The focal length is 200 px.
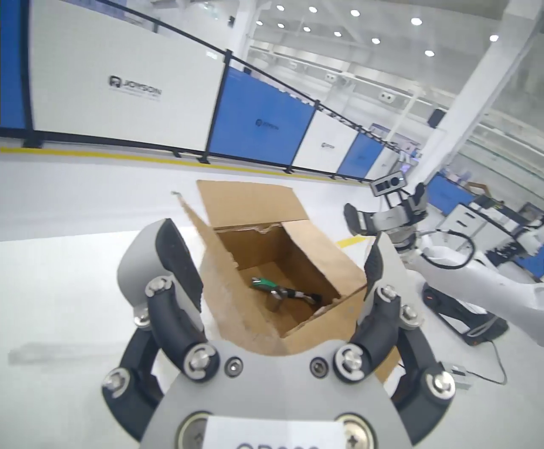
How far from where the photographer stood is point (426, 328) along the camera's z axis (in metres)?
1.664

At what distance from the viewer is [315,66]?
5714 millimetres

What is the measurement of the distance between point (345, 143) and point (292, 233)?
12.656ft

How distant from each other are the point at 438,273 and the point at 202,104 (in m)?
2.365

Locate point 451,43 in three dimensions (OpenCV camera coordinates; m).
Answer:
(4.457, -4.680, 4.618)

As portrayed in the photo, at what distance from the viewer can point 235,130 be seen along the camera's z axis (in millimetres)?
2427

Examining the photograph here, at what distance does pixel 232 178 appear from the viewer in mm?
2427

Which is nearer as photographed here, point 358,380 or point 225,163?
point 358,380

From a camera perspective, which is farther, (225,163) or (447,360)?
(225,163)

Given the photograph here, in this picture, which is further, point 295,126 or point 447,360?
point 295,126

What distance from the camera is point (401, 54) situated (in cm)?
537.2

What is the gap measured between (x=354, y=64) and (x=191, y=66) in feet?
18.982

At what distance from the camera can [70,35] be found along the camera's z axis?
3.956 feet

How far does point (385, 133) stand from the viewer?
18.654 ft

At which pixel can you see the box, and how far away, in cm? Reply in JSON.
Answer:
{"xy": [250, 205], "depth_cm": 48.2}

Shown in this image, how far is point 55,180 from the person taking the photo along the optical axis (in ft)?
4.283

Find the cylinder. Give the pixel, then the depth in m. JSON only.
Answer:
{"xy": [275, 302], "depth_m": 0.462}

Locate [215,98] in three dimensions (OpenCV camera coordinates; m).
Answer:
(-0.650, -1.302, 2.059)

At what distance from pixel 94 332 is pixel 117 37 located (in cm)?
208.1
